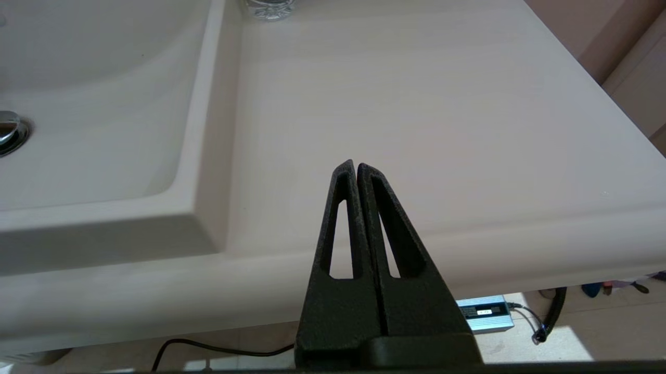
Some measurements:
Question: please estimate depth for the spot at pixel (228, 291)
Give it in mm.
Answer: about 236 mm

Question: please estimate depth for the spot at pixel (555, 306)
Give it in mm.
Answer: about 1004 mm

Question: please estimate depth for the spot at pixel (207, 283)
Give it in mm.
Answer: about 235 mm

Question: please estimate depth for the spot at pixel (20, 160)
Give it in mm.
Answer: about 359 mm

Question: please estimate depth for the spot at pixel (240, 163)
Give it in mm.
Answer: about 299 mm

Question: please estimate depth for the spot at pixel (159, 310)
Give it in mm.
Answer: about 235 mm

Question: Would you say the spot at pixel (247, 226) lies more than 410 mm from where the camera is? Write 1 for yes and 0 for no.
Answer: 0

